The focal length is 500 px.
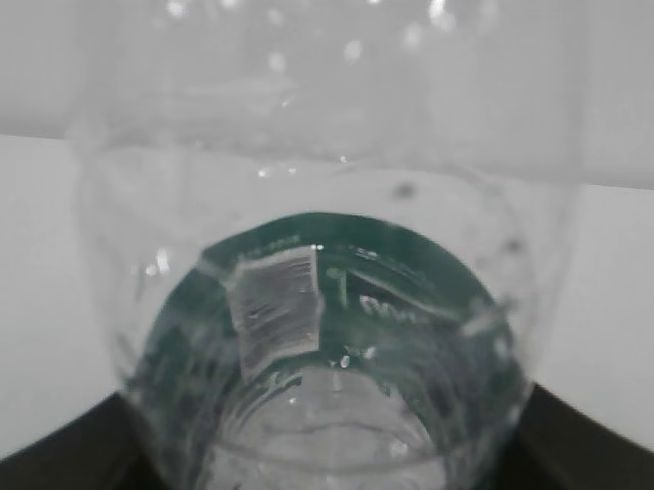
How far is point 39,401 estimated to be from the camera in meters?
0.185

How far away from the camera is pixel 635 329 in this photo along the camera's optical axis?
8.79 inches

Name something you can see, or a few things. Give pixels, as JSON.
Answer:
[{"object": "bottle", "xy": [327, 337]}]

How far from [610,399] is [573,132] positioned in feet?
0.658

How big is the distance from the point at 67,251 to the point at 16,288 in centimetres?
3.1

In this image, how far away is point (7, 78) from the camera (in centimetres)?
37.0

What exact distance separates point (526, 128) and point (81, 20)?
1.003 feet

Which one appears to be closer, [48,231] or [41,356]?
[41,356]

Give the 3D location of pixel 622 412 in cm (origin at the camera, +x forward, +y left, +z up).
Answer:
(18.7, -10.8, -6.9)

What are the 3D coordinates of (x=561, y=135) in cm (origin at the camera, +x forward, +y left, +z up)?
(33.7, -15.5, 6.1)

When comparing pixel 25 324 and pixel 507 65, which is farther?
pixel 507 65

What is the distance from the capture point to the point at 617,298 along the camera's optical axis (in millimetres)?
240

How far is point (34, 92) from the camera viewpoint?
37.4 centimetres

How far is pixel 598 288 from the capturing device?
24.6 cm

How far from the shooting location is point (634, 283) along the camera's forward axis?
0.818 feet

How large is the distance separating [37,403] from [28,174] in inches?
7.62

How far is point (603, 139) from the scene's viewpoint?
33.9 cm
